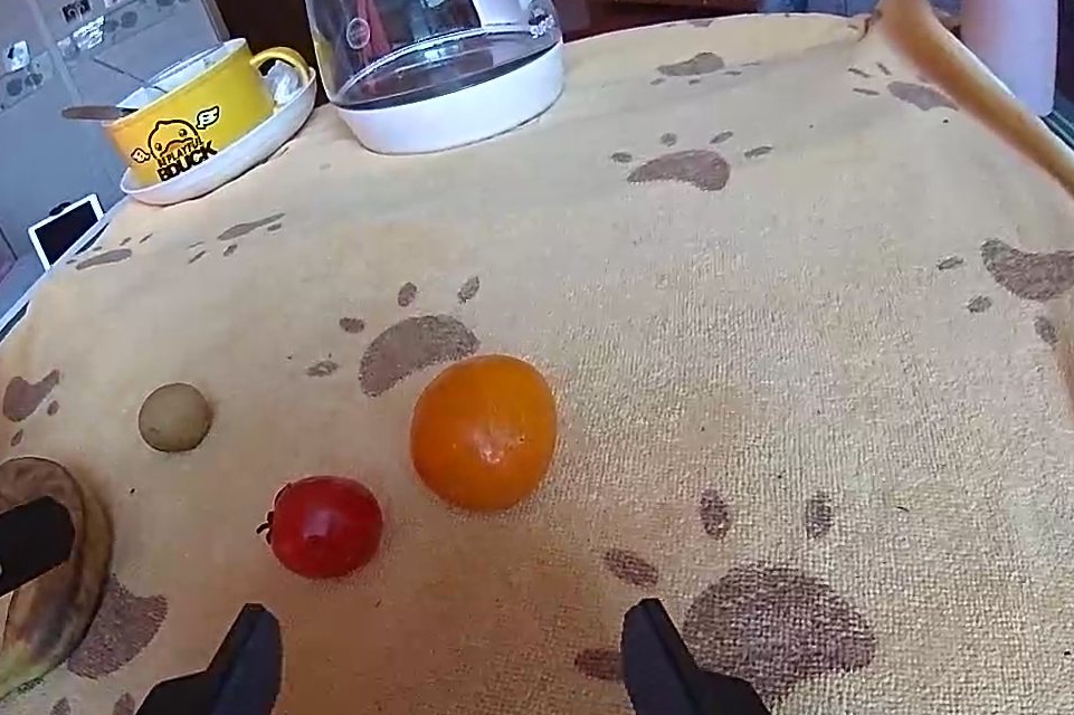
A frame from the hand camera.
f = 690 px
Say the depth of the orange at (485, 419). Round it. Say it as you would aloud. Seventeen centimetres
Grasp planning: width of the small red tomato at (323, 525)? Round it. Say it as you would aloud. Three centimetres
Can I get the width of the orange at (485, 419)? Round it. Say it as you would aloud. Four centimetres
